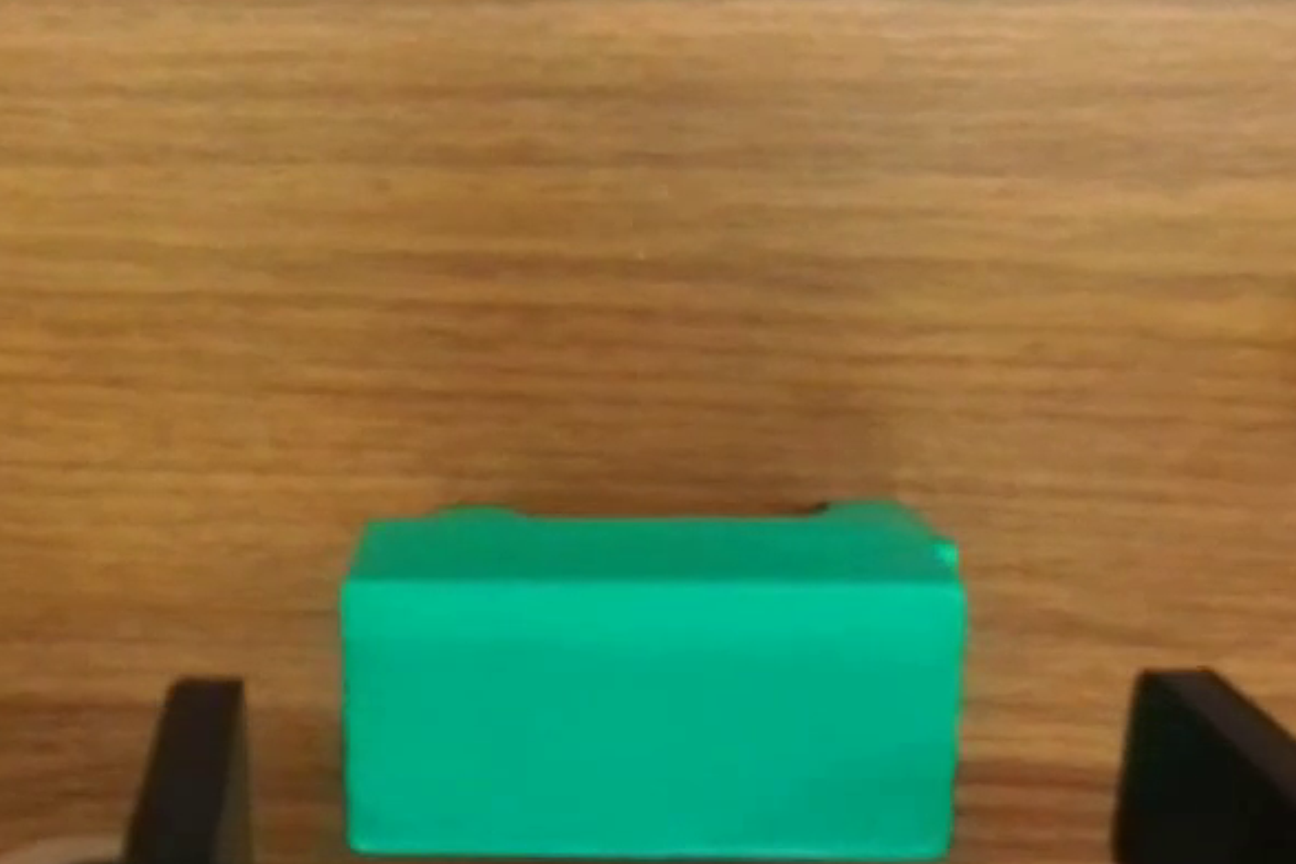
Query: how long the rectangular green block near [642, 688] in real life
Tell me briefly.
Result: It comes to about 2.5 inches.
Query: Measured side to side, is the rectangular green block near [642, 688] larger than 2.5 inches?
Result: nope
